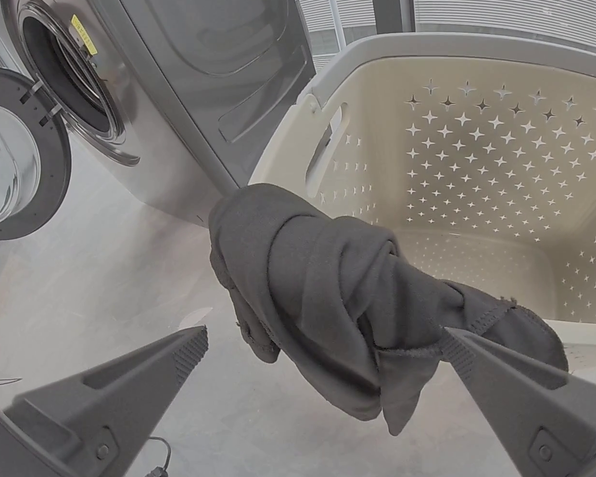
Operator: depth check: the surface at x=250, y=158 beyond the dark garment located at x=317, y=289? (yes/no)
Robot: Yes.
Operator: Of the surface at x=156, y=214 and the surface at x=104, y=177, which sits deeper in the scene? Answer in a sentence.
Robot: That would be the surface at x=104, y=177.
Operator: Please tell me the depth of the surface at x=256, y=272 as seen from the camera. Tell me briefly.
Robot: Close to 101 mm.
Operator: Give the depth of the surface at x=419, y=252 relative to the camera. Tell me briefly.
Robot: Roughly 436 mm from the viewpoint.
